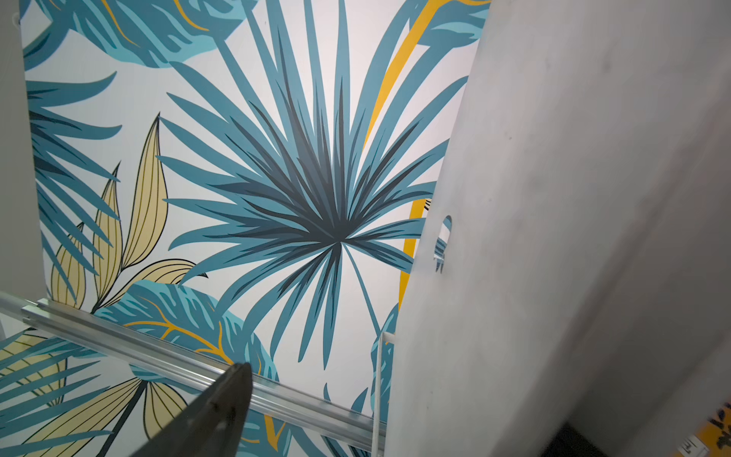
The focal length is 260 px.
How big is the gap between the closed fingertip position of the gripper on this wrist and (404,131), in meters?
0.274

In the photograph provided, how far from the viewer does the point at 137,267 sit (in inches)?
16.59

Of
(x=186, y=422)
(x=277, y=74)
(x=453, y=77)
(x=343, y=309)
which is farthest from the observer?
(x=343, y=309)

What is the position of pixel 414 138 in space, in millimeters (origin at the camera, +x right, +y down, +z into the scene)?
(61, -103, 313)

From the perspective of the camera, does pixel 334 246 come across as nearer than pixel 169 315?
Yes

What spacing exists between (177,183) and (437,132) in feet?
1.205

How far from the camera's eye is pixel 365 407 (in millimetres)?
450

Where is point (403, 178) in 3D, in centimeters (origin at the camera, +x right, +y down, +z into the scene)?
(5.0, -5.9, 32.9)

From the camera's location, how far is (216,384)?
80mm

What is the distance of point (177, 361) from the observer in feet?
1.453

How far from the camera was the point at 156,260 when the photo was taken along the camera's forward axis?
1.356 ft

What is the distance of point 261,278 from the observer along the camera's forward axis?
1.313 feet

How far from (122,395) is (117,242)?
0.733 feet

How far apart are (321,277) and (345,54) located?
10.90 inches

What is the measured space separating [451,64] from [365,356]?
1.317 feet

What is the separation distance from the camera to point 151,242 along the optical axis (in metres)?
0.404

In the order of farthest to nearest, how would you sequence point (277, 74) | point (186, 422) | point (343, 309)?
1. point (343, 309)
2. point (277, 74)
3. point (186, 422)

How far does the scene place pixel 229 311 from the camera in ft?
1.397

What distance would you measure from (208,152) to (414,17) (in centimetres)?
30.3

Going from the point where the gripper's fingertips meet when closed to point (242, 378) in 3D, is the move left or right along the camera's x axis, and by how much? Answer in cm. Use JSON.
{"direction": "left", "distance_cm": 4.3}

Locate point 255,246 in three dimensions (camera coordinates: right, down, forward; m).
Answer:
(-0.165, 0.026, 0.385)

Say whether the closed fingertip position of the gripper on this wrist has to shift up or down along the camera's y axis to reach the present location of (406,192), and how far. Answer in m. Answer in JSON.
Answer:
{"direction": "up", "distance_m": 0.093}

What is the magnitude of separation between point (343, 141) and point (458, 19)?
17.3 centimetres

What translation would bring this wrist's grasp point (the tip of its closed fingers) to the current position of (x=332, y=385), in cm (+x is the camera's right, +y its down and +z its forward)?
(-5.7, 20.7, 35.0)

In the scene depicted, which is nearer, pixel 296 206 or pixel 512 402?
pixel 512 402

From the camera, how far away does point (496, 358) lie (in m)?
0.093

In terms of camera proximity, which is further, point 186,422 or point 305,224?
point 305,224
